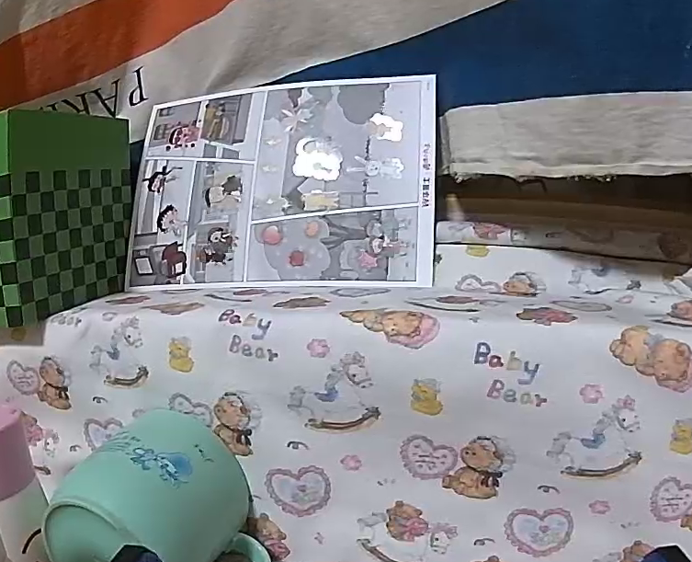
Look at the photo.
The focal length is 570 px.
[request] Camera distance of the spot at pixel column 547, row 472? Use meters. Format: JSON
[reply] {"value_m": 0.254}
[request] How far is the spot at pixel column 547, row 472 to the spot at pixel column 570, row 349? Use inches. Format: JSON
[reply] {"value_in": 2.5}
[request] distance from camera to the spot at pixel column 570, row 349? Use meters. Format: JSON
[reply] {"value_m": 0.245}
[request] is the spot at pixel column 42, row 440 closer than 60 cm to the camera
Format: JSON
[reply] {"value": true}
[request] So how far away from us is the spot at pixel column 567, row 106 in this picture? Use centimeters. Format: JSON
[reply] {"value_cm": 28.7}
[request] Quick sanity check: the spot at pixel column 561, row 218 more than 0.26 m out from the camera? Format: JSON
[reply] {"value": true}
